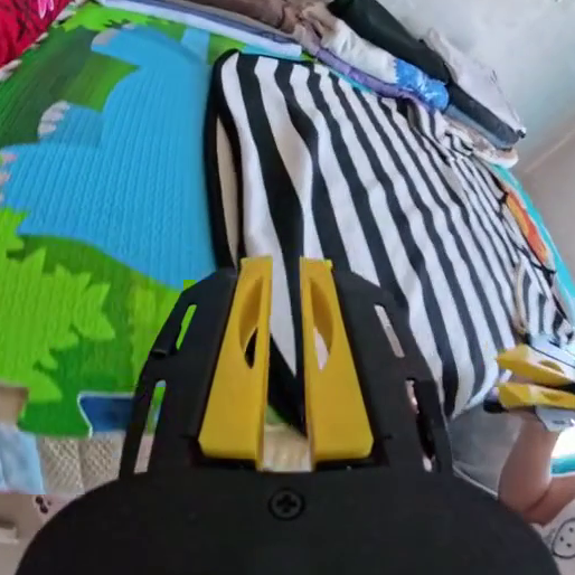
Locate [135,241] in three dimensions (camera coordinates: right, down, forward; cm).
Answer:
(-14.1, -4.1, 27.0)

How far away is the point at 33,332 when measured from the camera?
0.195 meters

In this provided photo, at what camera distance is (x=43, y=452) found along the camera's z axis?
7.59 inches

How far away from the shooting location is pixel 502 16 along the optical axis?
33.86 inches

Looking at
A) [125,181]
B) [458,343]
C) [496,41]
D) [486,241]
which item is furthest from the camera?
[496,41]

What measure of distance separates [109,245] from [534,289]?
925 mm

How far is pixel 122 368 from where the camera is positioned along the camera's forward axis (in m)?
0.227

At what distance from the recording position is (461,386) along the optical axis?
0.430m

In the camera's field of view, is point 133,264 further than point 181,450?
Yes

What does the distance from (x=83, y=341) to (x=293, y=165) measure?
32.9 centimetres

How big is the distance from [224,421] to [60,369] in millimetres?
207

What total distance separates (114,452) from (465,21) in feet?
5.638

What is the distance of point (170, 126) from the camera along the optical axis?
1.137 ft

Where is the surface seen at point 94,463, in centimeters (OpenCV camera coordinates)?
(-16.4, 15.5, 21.9)

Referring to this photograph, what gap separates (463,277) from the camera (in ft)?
1.735

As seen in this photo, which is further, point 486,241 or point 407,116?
point 407,116

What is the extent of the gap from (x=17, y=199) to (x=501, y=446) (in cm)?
104.7

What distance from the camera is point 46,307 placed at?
207 mm

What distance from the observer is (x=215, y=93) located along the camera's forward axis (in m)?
0.408

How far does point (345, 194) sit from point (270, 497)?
1.477 ft

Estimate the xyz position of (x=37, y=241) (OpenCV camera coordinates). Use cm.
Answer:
(-21.3, -3.4, 21.6)

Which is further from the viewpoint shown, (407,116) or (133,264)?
(407,116)

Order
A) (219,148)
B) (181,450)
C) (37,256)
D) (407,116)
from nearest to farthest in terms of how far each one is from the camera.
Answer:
(181,450)
(37,256)
(219,148)
(407,116)
